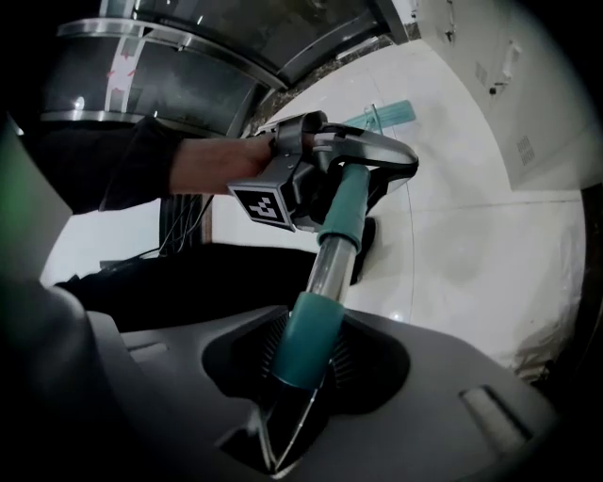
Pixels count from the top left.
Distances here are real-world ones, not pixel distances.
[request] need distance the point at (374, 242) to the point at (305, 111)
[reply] 77.5 cm
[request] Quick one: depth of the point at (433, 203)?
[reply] 35.1 cm
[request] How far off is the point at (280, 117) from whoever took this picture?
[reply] 77.5 cm
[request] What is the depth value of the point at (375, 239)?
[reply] 49.6 cm
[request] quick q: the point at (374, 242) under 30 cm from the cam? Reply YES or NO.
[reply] NO
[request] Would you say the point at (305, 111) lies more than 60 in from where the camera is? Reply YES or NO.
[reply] NO
